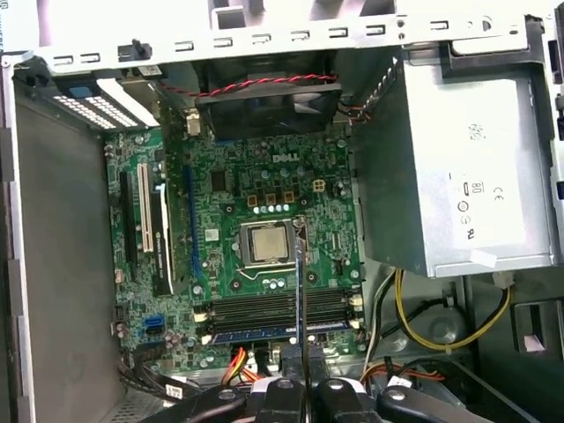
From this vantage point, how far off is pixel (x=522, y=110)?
0.212 meters
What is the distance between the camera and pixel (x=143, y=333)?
0.338 meters
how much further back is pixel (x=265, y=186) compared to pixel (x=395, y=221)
0.093 meters
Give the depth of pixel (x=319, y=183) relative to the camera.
0.345 meters
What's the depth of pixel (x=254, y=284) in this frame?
0.345 meters
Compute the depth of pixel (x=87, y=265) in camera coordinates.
0.303 meters
